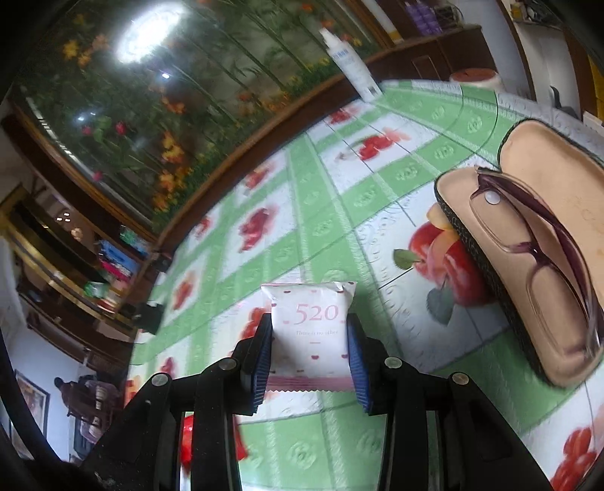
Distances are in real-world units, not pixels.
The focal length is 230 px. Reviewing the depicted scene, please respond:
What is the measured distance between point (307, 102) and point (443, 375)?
1.147m

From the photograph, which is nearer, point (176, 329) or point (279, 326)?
point (279, 326)

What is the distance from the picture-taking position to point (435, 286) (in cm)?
12.8

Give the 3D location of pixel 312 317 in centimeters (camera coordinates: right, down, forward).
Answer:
(0.2, 2.9, 11.3)

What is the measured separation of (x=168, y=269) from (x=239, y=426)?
0.553 m

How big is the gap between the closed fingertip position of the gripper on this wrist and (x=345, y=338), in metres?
0.026

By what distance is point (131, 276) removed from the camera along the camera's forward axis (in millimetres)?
1458

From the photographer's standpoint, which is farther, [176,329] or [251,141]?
[251,141]

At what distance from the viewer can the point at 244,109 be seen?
3.174ft

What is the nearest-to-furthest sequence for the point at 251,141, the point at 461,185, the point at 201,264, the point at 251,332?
the point at 461,185 < the point at 251,332 < the point at 201,264 < the point at 251,141

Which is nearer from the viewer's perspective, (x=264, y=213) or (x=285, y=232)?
(x=285, y=232)

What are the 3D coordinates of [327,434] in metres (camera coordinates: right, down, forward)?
(0.012, 0.109, 0.115)

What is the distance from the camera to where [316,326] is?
112 mm

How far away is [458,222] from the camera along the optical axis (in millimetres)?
108

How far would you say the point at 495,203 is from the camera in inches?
4.50

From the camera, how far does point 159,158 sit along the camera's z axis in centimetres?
100.2

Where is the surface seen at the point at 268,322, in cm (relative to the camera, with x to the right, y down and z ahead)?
(-1.9, 3.1, 11.0)

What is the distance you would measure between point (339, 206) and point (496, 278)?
17.5 centimetres

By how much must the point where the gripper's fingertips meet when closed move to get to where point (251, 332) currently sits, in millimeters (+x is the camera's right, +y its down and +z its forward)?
(-55, 33, 82)

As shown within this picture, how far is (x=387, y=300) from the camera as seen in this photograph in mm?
145

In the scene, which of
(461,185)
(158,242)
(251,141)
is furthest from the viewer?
(158,242)

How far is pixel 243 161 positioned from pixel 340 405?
1159mm

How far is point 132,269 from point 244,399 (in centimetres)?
185.1

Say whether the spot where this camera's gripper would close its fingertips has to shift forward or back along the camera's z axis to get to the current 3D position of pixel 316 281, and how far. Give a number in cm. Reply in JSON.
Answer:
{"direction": "forward", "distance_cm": 6.8}

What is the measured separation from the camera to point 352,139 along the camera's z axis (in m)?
0.308

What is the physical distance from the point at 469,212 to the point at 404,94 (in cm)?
29.9

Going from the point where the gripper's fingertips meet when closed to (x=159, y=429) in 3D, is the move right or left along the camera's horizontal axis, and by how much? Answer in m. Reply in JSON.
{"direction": "left", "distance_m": 0.044}
